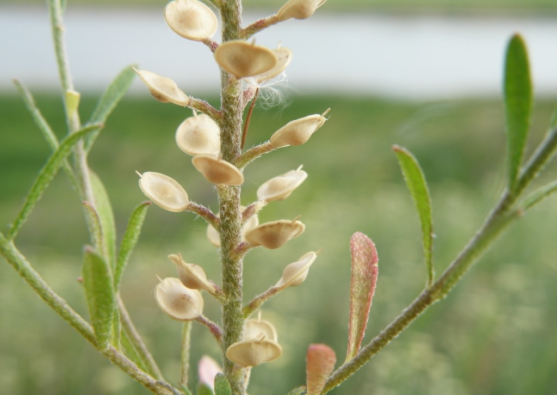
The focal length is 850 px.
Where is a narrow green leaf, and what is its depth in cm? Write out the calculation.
Location: (517, 103)
Edges: (511, 189), (518, 34)
Span in pixels = sqrt((518 - 511)^2 + (189 - 34)^2) = 155 px
Real span ≈ 1.0 cm
Distance from the camera = focal length * real span / span in pixels = 850 * 1.0 / 155 = 5.5 cm
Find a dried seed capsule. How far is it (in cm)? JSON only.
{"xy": [245, 59], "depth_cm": 5.8}
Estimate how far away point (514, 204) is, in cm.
5.9
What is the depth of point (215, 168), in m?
0.06
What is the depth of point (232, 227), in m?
0.07
